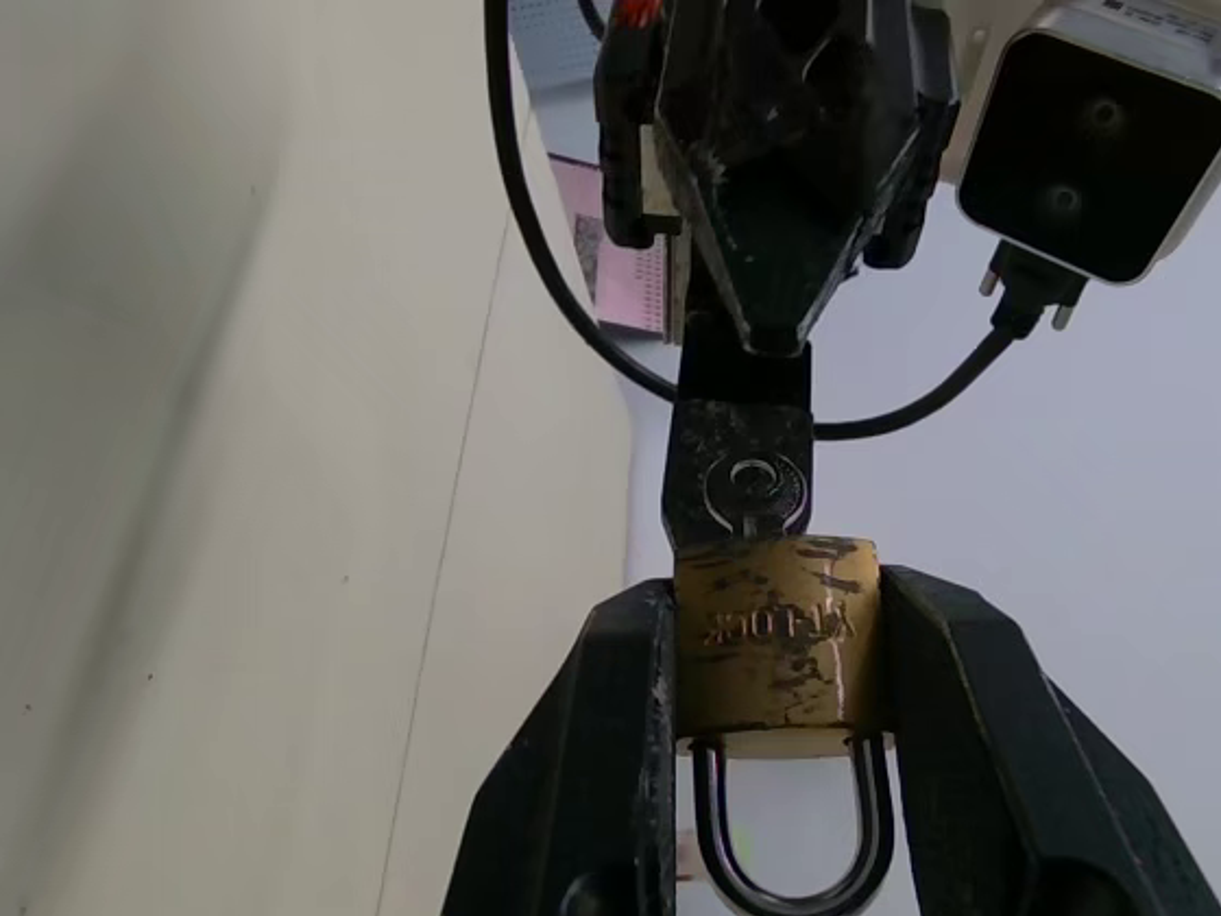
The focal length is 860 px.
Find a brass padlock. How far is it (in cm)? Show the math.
Pixel: (777, 637)
Edge pixels: (776, 540), (780, 729)
Size in the image = sqrt((780 - 776)**2 + (729 - 540)**2) = 189 px
Physical size ~ 2.1 cm
Depth = focal length * physical size / size in the image = 860 * 2.1 / 189 = 9.6 cm
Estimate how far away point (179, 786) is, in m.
0.230
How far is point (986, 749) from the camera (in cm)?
6.5
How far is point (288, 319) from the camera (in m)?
0.306
